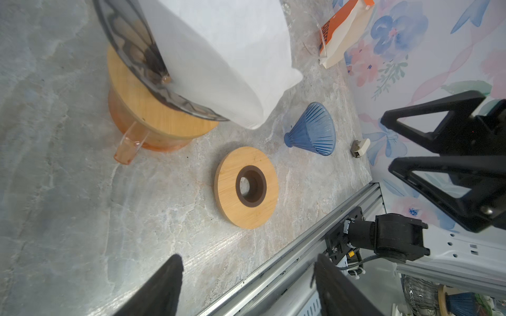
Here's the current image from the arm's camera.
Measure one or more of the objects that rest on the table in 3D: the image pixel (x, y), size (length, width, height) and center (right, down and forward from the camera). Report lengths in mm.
1. round wooden ring: [251, 211]; [113, 112, 27]; [-12, 45, 284] mm

